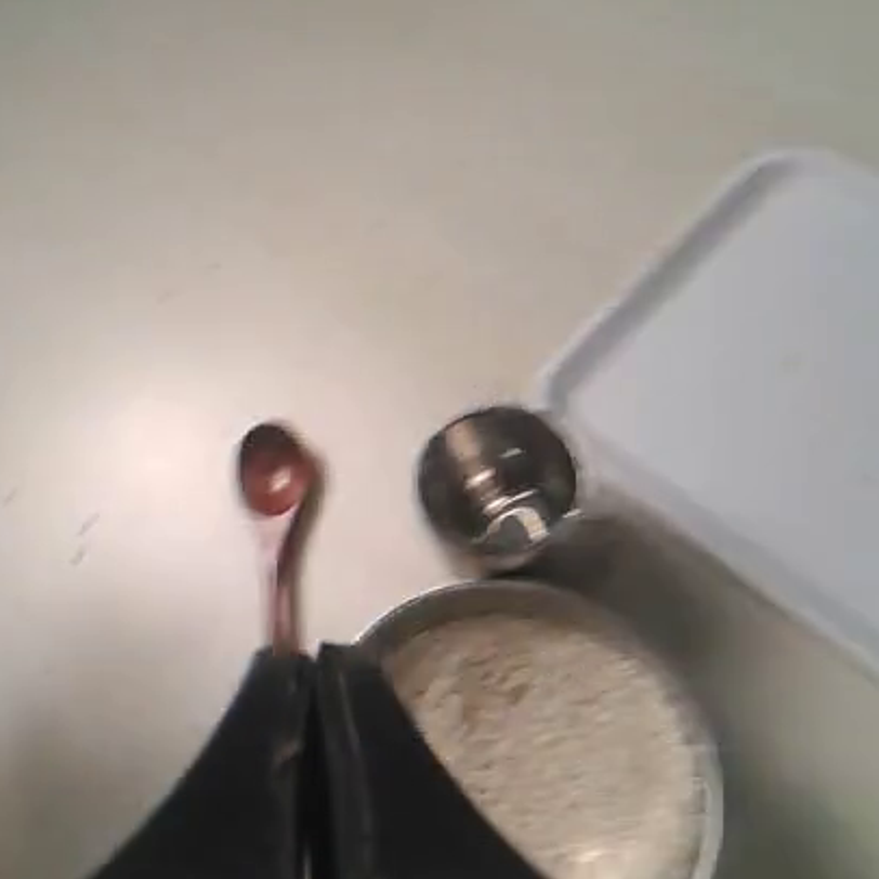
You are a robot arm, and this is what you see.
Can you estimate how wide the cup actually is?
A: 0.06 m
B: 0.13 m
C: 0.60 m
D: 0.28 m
A
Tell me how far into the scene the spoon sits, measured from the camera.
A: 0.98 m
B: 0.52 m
B
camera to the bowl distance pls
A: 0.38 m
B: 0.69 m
A
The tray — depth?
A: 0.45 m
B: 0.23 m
A
